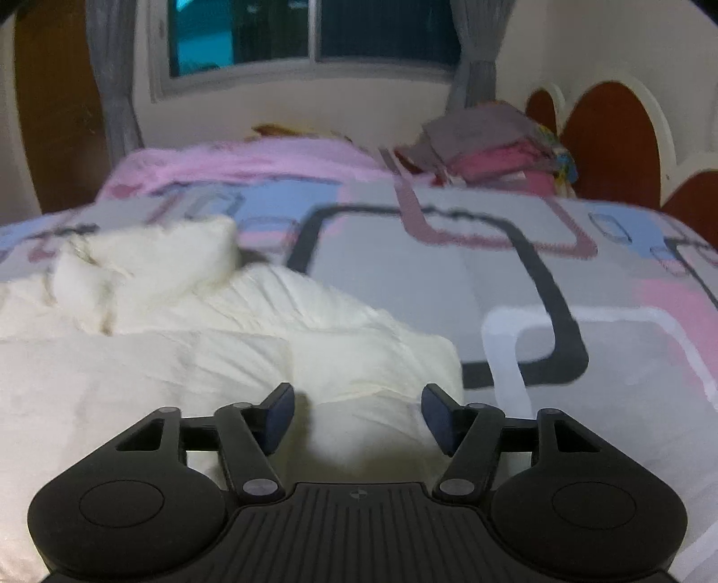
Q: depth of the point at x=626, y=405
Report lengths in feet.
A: 0.6 feet
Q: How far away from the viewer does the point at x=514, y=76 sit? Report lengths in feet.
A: 4.3 feet
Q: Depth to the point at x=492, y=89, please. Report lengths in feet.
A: 4.4 feet
